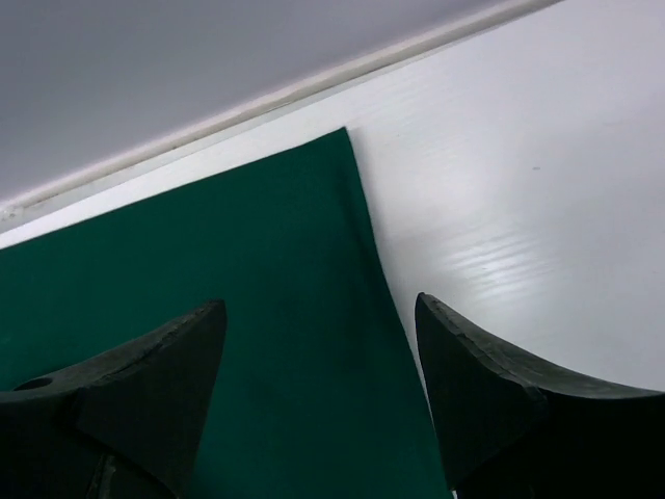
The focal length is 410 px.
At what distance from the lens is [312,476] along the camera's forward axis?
0.720ft

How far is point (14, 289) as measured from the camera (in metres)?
0.272

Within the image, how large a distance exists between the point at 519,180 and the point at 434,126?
2.04 inches

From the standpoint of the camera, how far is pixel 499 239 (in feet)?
0.684

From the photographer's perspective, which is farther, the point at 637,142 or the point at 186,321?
the point at 637,142

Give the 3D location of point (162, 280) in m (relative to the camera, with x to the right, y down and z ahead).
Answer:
(-0.104, 0.017, 0.247)

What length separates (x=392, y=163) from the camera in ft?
0.729

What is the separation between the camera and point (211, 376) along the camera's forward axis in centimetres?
13.1

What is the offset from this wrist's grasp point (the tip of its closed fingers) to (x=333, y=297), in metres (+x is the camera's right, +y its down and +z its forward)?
(0.004, 0.005, 0.073)

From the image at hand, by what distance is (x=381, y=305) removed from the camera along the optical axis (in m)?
0.215

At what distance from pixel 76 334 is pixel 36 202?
0.321 ft

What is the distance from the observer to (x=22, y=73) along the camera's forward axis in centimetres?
16.9

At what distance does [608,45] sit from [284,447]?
0.269 m

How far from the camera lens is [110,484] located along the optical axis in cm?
7.3

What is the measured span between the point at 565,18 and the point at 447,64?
0.063 m

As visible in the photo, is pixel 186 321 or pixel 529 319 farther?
pixel 529 319

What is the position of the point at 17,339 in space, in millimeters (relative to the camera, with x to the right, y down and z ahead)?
(-211, 58, 270)

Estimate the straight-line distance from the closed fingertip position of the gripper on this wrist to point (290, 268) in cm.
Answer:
8.3

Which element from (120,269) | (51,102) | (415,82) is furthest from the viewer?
(120,269)

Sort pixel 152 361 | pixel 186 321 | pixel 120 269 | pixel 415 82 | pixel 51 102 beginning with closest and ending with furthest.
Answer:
1. pixel 152 361
2. pixel 186 321
3. pixel 51 102
4. pixel 415 82
5. pixel 120 269

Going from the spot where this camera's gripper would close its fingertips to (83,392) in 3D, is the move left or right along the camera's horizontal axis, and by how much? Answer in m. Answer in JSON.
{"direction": "left", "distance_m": 0.037}

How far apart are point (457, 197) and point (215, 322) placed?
14.0cm

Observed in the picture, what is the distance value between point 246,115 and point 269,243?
8.0 cm

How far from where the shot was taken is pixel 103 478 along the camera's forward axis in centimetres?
7.1

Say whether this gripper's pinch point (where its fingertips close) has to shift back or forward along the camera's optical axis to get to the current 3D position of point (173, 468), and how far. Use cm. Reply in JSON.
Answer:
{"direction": "back", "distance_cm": 4.9}

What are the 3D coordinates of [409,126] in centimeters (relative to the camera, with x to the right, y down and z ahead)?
(4.1, -6.8, 22.2)

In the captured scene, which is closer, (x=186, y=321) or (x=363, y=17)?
(x=186, y=321)
